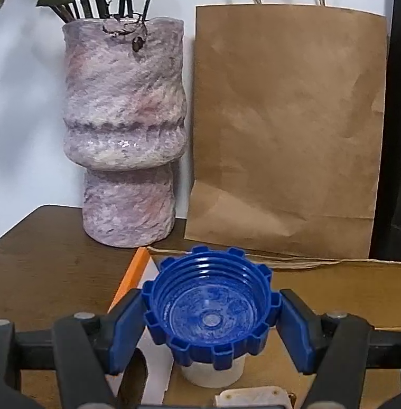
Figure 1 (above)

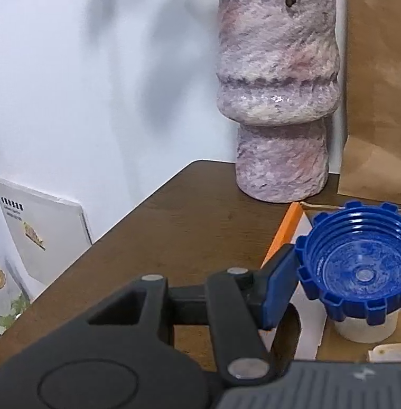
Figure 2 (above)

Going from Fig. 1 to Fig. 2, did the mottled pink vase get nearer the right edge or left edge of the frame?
Right edge.
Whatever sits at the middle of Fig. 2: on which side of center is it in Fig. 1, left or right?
Left.
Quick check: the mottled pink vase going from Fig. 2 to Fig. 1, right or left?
Left.
